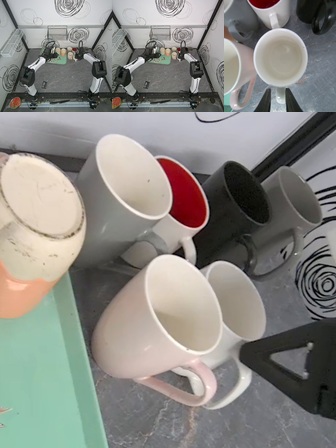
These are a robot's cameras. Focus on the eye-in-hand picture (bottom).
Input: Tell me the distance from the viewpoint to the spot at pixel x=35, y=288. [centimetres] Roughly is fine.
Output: 28 centimetres
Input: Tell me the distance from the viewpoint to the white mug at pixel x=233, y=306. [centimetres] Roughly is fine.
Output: 42 centimetres
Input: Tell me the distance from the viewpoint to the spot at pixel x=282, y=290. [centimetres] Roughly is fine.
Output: 66 centimetres
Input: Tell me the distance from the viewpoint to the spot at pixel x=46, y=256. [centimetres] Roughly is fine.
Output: 25 centimetres
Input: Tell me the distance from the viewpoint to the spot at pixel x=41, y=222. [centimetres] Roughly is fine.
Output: 25 centimetres
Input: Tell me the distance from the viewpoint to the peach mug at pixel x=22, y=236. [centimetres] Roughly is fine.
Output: 24 centimetres
